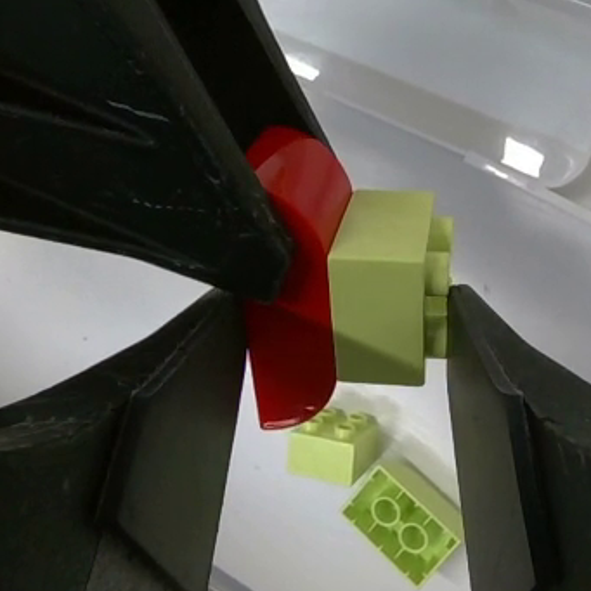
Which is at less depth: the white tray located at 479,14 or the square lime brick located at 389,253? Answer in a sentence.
That would be the square lime brick.
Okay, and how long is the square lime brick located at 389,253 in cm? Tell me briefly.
Around 4.2 cm, longest side.
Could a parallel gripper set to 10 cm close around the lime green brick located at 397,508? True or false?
True.
